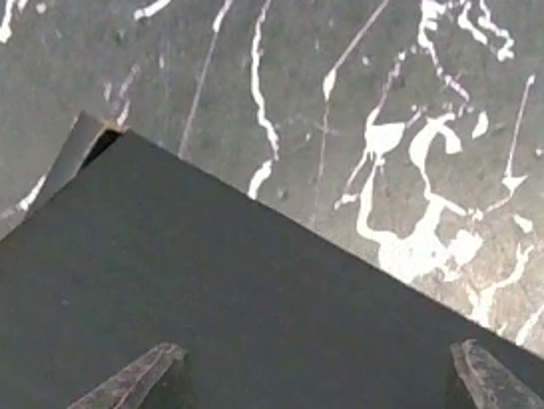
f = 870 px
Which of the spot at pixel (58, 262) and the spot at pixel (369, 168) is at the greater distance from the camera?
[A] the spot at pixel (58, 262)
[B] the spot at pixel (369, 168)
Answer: B
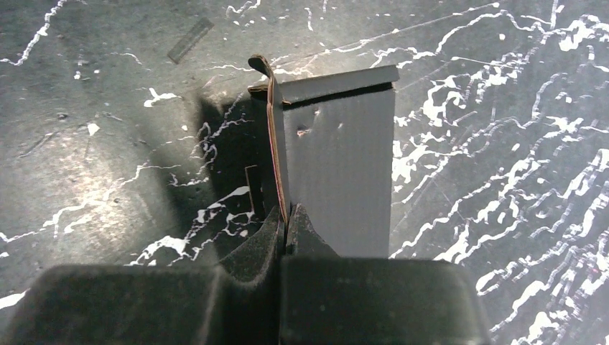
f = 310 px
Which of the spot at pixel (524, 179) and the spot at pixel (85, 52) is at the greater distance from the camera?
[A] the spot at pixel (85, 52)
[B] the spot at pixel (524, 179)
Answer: B
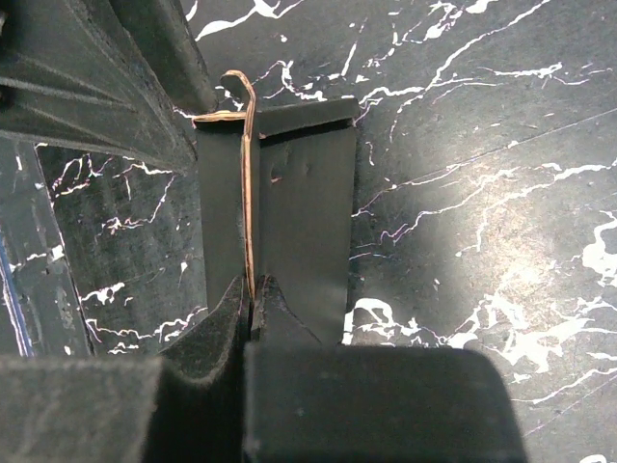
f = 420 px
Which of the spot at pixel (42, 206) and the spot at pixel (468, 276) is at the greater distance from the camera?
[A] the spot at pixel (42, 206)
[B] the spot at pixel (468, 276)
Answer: A
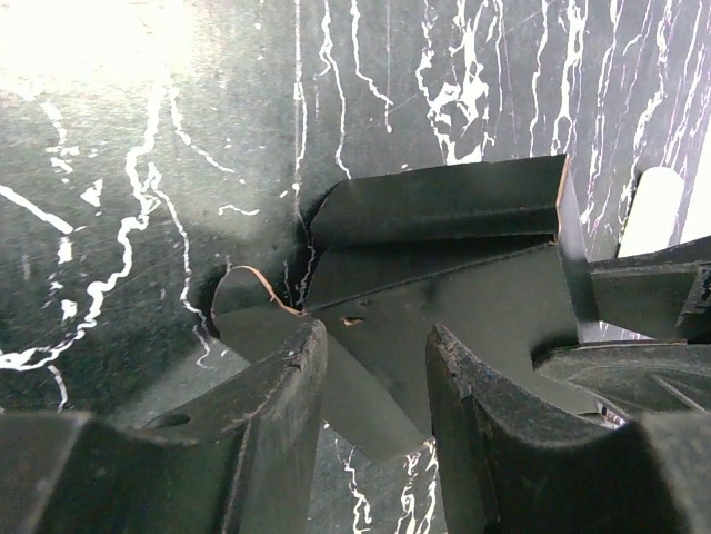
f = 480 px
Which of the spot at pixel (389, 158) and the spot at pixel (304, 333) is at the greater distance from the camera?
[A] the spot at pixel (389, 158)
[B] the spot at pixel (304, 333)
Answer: A
